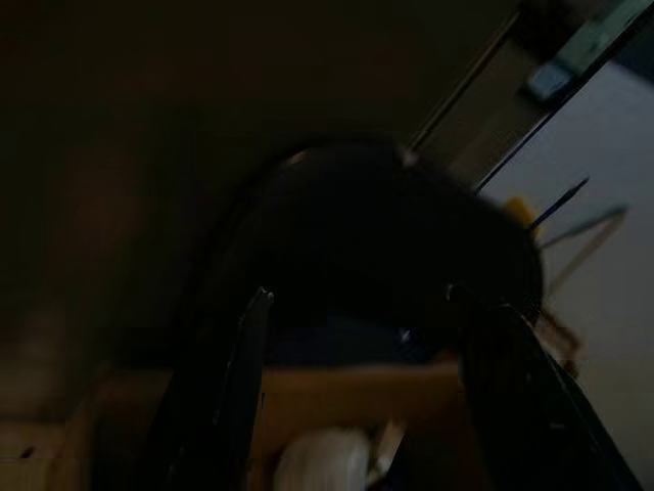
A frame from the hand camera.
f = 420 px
<question>What's the z-distance of pixel (448, 104) from the camera? Measure in mm. Don't use digits.</question>
<answer>four hundred thirteen millimetres</answer>
<question>What's the distance from my viewpoint to pixel (300, 151)? Measure in mm. Don't use digits.</question>
<answer>three hundred sixty-nine millimetres</answer>
<question>Looking at this photo, what's the depth of pixel (247, 321)? Measure in mm. Don't use digits.</question>
<answer>eighty-six millimetres</answer>
<question>Which one is deeper in the image, pixel (232, 388) or pixel (388, 428)?</question>
<answer>pixel (388, 428)</answer>
<question>Where along the depth axis is pixel (379, 445), counting from the camera? Measure in mm. Don't use digits.</question>
<answer>four hundred sixty-four millimetres</answer>
<question>what's the real distance pixel (388, 428) to pixel (247, 321)
Measure in mm. Don't use digits.</question>
<answer>four hundred forty-two millimetres</answer>
<question>Kindly provide the distance between pixel (544, 370) and pixel (379, 445). Measure in mm. Don't use digits.</question>
<answer>four hundred thirty-nine millimetres</answer>
<question>Taking depth into account, what's the distance between pixel (300, 151) and pixel (232, 388)? Measure in mm. Don't use digits.</question>
<answer>three hundred seventeen millimetres</answer>
